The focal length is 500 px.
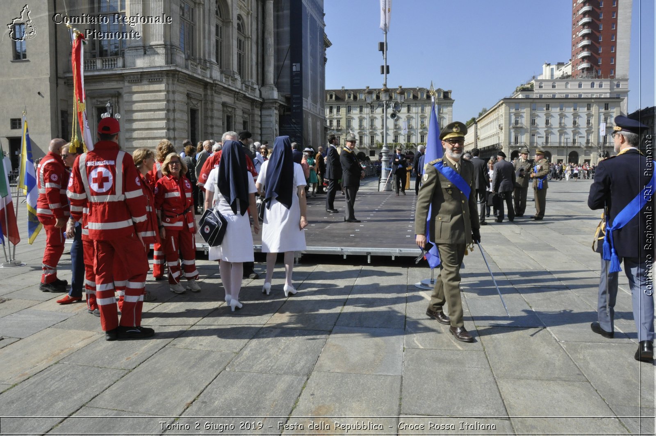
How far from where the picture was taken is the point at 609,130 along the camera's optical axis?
4324 mm

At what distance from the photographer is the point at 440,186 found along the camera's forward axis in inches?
182

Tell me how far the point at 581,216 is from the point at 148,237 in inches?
547

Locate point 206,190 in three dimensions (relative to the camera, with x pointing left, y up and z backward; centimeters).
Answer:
(133, 30, -544)

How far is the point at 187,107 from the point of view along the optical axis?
28719 millimetres

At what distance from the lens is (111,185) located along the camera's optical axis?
174 inches

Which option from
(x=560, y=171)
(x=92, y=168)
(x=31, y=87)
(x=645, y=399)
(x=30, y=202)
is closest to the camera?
(x=645, y=399)

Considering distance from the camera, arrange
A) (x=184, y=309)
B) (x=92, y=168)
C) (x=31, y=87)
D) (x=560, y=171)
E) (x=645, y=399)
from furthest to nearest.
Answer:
(x=560, y=171) → (x=31, y=87) → (x=184, y=309) → (x=92, y=168) → (x=645, y=399)

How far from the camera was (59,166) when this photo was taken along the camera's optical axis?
593cm

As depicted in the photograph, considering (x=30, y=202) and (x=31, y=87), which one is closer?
(x=30, y=202)

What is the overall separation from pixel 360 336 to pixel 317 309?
968 millimetres

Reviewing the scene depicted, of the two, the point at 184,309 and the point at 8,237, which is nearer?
the point at 184,309

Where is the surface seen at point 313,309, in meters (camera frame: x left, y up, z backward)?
(0.15, -1.00, -5.42)

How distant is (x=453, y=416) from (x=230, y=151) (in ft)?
11.2

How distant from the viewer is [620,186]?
4117mm

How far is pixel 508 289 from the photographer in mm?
6363

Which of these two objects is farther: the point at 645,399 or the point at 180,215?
the point at 180,215

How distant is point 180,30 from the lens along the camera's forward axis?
28203 mm

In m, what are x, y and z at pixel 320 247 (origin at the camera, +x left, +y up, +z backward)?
(0.11, -0.46, -7.76)

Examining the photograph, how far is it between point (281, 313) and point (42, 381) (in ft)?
7.56

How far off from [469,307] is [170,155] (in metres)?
3.98

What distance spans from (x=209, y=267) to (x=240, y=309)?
2.54 meters

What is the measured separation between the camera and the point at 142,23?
26.5 meters
